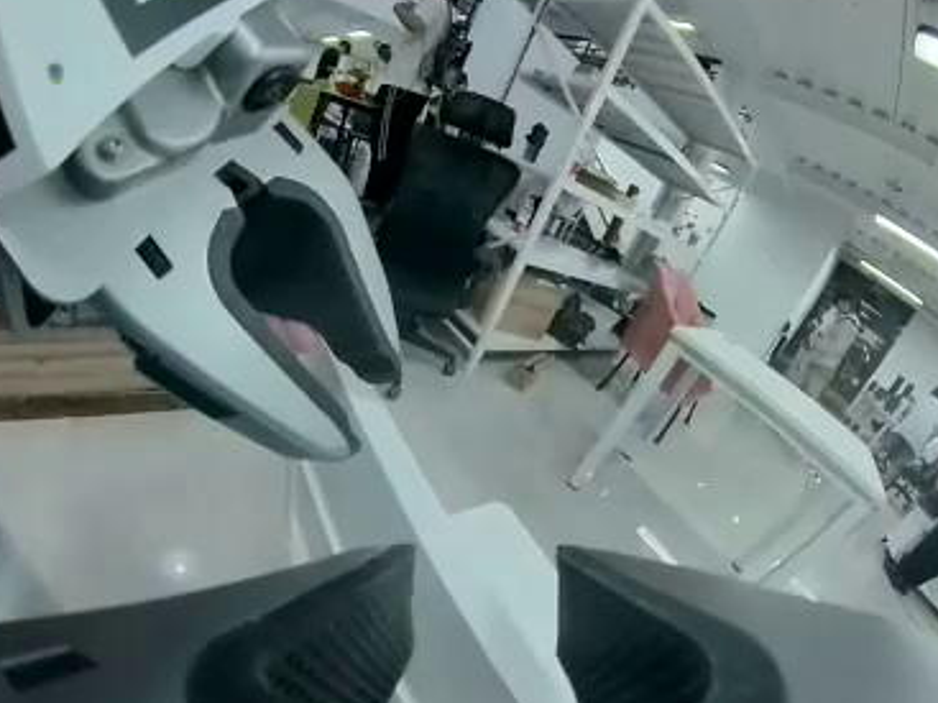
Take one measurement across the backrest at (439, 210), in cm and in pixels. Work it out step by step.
Actual size ≈ 43.7 cm
Opposite edges: (396, 193), (484, 228)
Size in pixels = sqrt((484 - 396)^2 + (228 - 193)^2) = 95 px
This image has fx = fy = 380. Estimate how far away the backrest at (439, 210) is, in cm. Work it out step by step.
Distance = focal length * actual size / size in pixels = 380 * 43.7 / 95 = 174.8 cm
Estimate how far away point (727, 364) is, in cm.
107.5
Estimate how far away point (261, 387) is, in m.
0.102
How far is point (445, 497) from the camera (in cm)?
126.7
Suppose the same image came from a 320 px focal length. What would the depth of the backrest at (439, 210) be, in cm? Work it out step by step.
Distance = focal length * actual size / size in pixels = 320 * 43.7 / 95 = 147.2 cm
